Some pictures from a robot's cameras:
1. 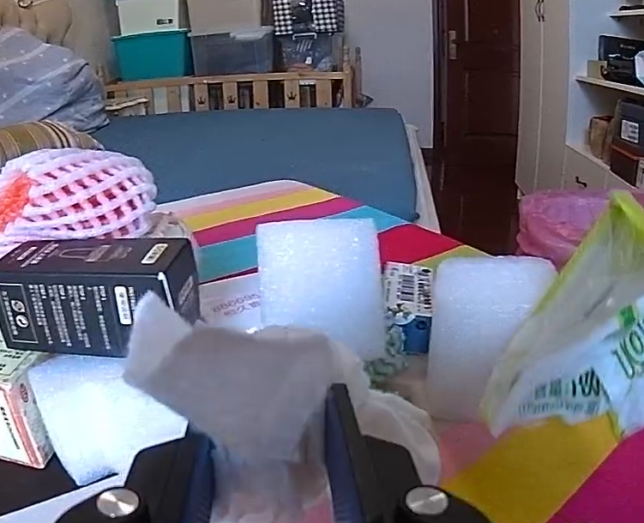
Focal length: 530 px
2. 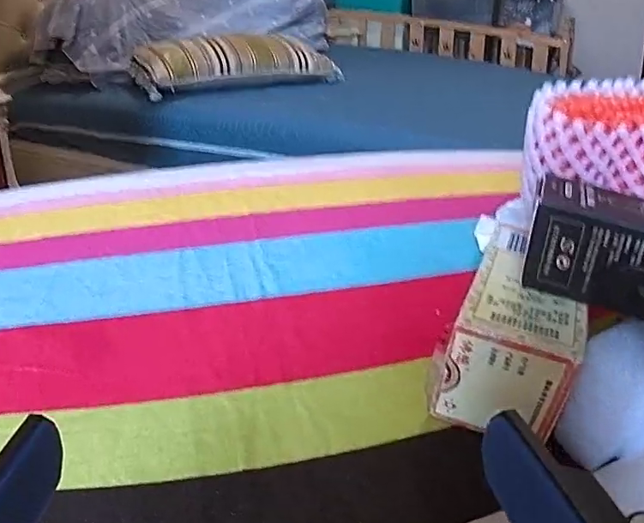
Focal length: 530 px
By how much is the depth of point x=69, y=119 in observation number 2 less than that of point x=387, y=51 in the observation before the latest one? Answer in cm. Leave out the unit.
248.8
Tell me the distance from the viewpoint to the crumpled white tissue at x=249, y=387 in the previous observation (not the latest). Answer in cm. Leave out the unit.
10.7
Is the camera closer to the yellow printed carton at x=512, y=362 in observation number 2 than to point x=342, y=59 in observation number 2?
Yes.
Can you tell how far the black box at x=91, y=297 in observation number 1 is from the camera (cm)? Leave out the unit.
18.6
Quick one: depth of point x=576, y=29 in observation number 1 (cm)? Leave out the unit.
187.6
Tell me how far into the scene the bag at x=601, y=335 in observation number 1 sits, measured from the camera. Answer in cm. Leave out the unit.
13.7
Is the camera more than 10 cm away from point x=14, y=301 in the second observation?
Yes.
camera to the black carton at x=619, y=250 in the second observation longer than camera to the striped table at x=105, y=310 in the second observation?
No.
